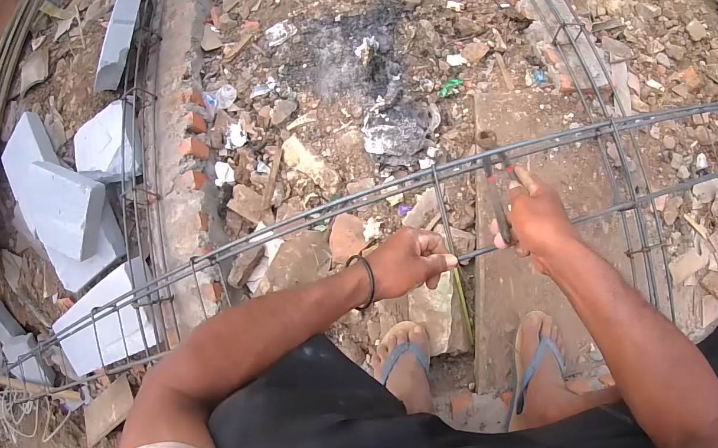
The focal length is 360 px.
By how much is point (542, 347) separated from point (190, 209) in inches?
30.40

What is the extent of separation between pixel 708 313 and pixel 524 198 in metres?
0.752

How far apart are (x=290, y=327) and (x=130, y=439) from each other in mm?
185

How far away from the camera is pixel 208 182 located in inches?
31.66

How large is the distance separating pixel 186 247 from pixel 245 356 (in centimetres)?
52.7

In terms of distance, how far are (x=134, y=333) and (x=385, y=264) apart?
732mm

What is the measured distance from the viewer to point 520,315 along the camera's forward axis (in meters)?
0.645

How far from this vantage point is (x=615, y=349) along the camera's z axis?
26.1cm

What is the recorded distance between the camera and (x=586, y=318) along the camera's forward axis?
0.295 m

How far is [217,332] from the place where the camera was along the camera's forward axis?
0.947 feet

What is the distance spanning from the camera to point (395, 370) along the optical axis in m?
0.614

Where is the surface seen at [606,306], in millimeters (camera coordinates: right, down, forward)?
(228, 70, 273)

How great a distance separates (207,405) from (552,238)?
353 millimetres

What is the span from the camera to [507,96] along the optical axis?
2.321ft

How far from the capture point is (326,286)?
37.2cm

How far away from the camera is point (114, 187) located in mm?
873

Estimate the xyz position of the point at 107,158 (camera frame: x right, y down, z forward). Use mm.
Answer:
(-648, -192, 762)

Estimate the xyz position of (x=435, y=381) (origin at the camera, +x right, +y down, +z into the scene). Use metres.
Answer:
(0.161, 0.335, 0.708)
